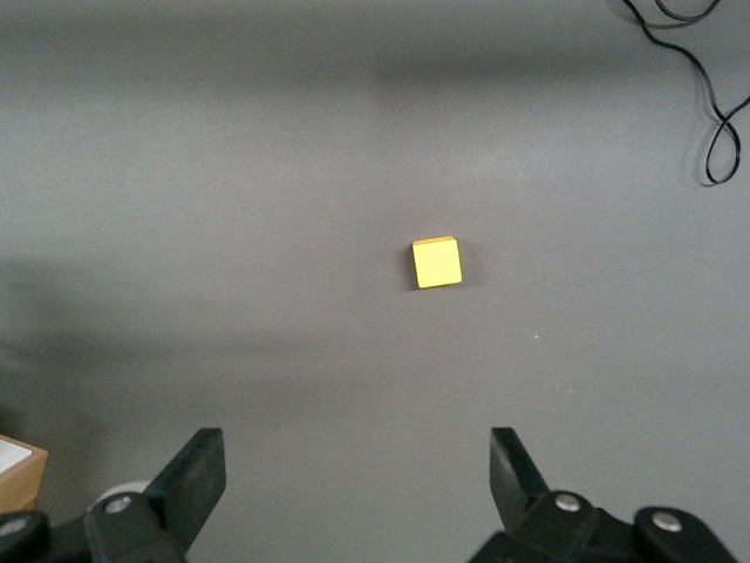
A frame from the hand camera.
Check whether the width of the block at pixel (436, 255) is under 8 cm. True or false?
True.

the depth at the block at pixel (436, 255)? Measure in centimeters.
52.1

